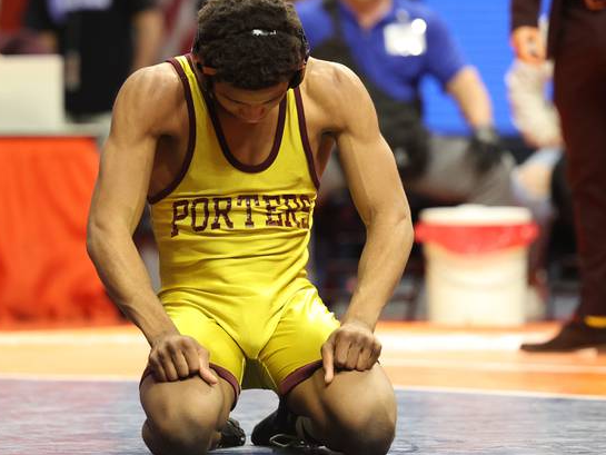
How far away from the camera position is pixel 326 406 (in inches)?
268

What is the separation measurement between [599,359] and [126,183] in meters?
4.43

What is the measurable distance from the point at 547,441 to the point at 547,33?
4077mm

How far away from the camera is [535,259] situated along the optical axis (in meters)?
15.0

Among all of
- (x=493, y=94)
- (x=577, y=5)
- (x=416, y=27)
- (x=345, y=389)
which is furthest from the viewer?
(x=493, y=94)

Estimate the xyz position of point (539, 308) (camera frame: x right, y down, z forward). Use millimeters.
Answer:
(1057, 362, 15134)

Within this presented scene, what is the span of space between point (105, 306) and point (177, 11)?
23.8 feet

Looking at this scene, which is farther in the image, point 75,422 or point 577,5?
point 577,5

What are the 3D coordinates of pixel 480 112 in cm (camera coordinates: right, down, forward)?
(79, -51, 1508)

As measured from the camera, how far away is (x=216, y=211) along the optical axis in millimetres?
7205

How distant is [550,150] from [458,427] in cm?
841

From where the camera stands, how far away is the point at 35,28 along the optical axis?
18108 millimetres

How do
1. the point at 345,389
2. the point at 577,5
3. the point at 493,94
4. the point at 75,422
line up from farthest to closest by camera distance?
the point at 493,94, the point at 577,5, the point at 75,422, the point at 345,389

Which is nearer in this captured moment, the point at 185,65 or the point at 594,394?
the point at 185,65

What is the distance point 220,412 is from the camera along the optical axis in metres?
6.77

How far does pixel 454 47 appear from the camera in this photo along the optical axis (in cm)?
1521

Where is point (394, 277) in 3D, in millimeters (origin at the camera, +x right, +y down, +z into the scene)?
(191, 105, 7101)

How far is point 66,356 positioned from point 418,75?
3800 mm

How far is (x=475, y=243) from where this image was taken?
571 inches

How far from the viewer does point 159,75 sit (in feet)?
23.4

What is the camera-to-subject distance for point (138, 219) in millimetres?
7089

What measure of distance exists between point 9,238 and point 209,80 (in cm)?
765
